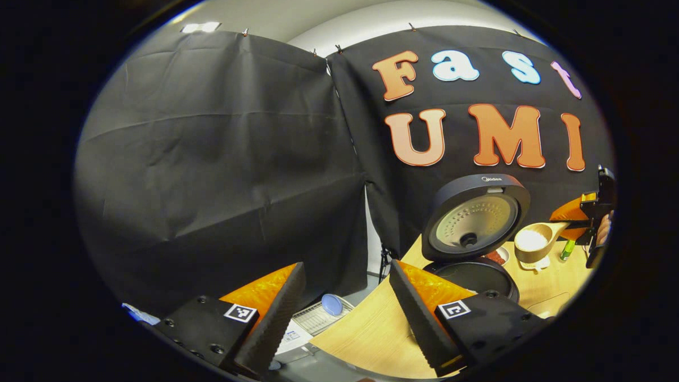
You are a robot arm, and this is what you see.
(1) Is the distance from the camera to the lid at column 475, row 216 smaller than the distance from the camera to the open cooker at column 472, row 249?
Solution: Yes
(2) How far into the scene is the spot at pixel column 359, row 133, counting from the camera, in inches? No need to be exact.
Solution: 41in
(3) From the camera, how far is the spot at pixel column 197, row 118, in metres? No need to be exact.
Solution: 0.39m
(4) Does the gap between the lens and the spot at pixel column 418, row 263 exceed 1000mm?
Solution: No
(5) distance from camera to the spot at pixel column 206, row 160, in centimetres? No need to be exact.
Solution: 43cm
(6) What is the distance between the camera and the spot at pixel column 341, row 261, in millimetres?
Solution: 1051mm
